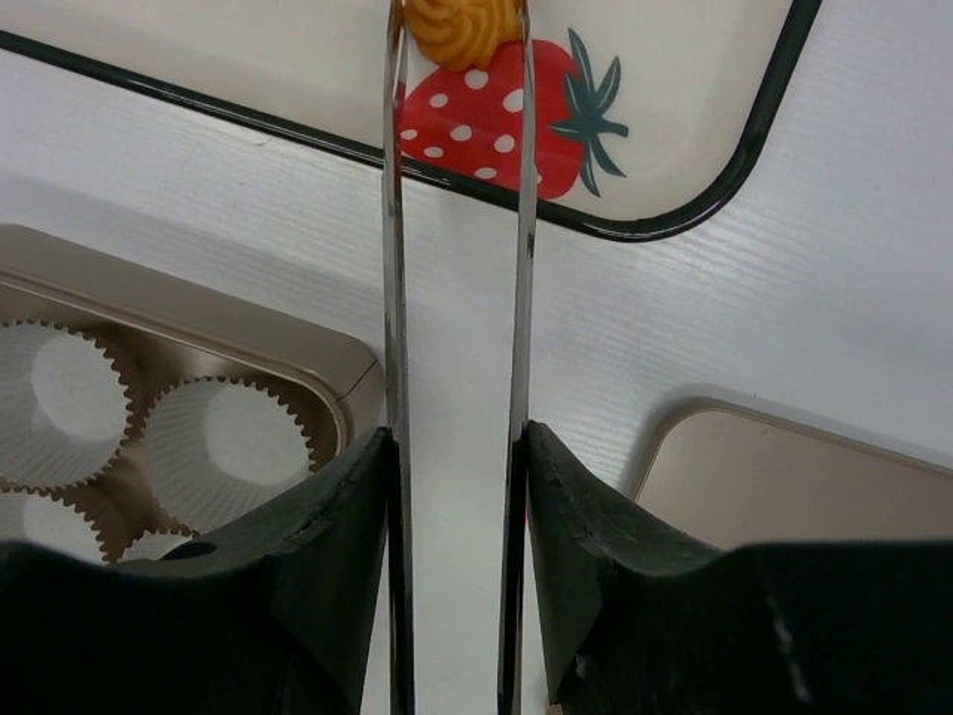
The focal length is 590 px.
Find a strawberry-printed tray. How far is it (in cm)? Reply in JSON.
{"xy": [660, 93], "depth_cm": 21.0}
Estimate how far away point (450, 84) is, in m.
0.214
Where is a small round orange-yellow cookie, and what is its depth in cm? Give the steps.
Position in the image: (457, 33)
Opposite edges: (414, 35), (518, 35)
Apparent size = 518 − 414 = 104 px
Actual size ≈ 3.7 cm
Depth = focal length × actual size ÷ apparent size = 590 × 3.7 ÷ 104 = 21.0 cm
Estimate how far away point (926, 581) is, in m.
0.032
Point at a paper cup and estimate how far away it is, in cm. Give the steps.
Position in the image: (64, 401)
Opposite edges: (65, 331), (65, 484)
Apparent size = 484 − 331 = 153 px
Actual size ≈ 6.3 cm
Depth = focal length × actual size ÷ apparent size = 590 × 6.3 ÷ 153 = 24.3 cm
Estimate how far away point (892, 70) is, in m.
0.208
